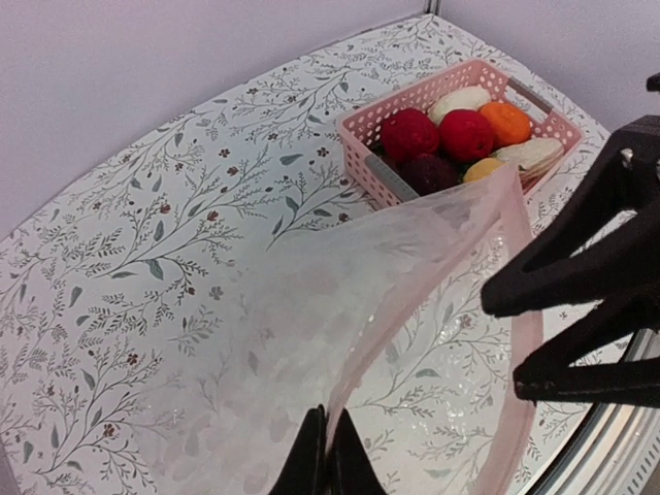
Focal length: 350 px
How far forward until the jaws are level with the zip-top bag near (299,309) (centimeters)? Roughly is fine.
24 centimeters

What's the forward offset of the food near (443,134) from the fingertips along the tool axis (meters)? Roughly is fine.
0.37 meters

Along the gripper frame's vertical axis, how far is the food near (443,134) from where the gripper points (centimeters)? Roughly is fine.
Up 3 centimeters

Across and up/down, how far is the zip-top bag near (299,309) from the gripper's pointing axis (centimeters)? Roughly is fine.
Left 3 centimeters, down 14 centimeters

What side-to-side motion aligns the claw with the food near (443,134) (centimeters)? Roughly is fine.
Right 15 centimeters

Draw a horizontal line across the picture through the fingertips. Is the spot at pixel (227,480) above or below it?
Below

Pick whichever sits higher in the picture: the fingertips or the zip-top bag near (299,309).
The zip-top bag near (299,309)

